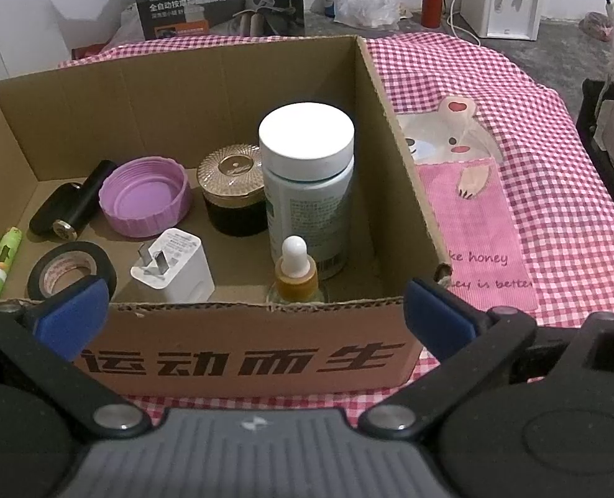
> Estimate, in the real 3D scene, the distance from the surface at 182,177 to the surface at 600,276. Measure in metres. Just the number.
0.34
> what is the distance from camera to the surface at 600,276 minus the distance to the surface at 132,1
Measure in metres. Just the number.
-1.29
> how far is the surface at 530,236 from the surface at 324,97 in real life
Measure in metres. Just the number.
0.20
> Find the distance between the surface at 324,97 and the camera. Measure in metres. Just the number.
0.35
